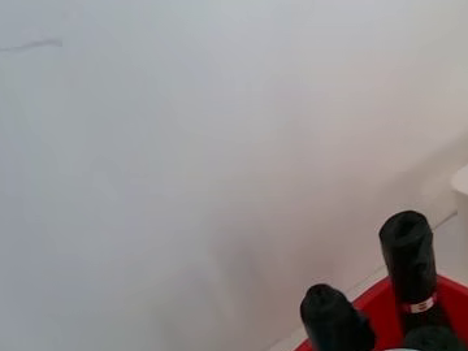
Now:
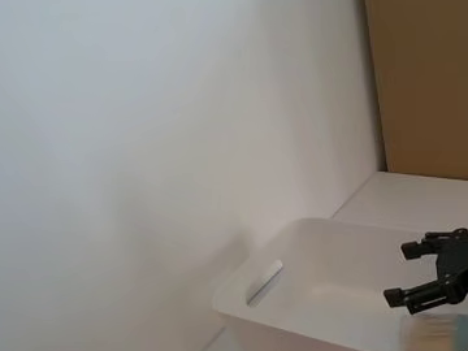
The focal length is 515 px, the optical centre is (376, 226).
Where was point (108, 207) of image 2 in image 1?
[372, 70]
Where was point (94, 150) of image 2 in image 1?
[371, 9]
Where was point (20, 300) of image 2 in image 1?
[292, 140]
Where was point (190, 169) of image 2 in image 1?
[445, 50]
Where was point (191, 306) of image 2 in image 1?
[420, 191]
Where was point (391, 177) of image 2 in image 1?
out of view
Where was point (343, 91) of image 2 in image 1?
out of view
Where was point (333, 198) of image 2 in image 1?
out of view
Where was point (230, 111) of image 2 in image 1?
out of view
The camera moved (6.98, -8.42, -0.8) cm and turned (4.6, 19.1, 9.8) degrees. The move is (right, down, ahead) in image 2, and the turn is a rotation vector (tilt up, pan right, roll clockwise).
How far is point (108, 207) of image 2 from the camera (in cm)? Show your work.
In image 1: (372, 70)
Lens distortion: small
With the camera's turn undone = (372, 70) rotated by (-4.6, -19.1, -9.8) degrees = (171, 124)
Disparity in y = 124 - 207 = -83 px
Pixels from centre = 124 - 226 = -102 px
Depth = (focal length · move down - pixels from centre · move ahead) / disparity = (515 · (-8.42) - (-102) · (-0.8)) / (-83) = (-4336.3 - 81.6) / (-83) = -4417.9 / (-83) = 53.2 cm
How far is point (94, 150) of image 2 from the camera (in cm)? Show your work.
In image 1: (371, 9)
Lens distortion: small
With the camera's turn undone = (371, 9) rotated by (-4.6, -19.1, -9.8) degrees = (160, 62)
Disparity in y = 62 - 150 = -88 px
Pixels from centre = 62 - 226 = -164 px
Depth = (focal length · move down - pixels from centre · move ahead) / disparity = (515 · (-8.42) - (-164) · (-0.8)) / (-88) = (-4336.3 - 131.2) / (-88) = -4467.5 / (-88) = 50.8 cm
